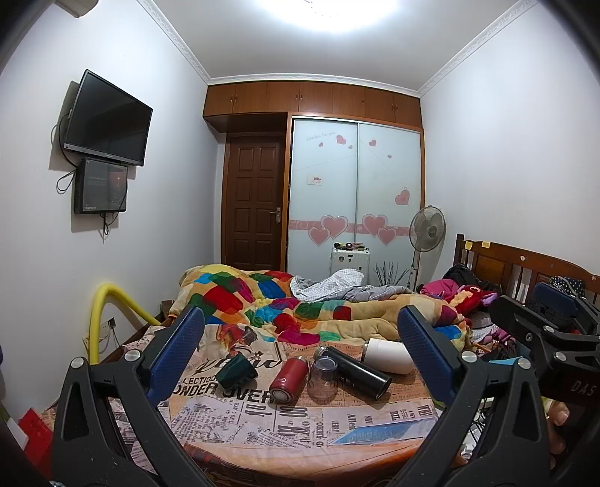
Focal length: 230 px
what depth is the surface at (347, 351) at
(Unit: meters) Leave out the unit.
0.73
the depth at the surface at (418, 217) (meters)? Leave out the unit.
1.85
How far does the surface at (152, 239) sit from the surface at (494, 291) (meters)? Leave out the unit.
2.41
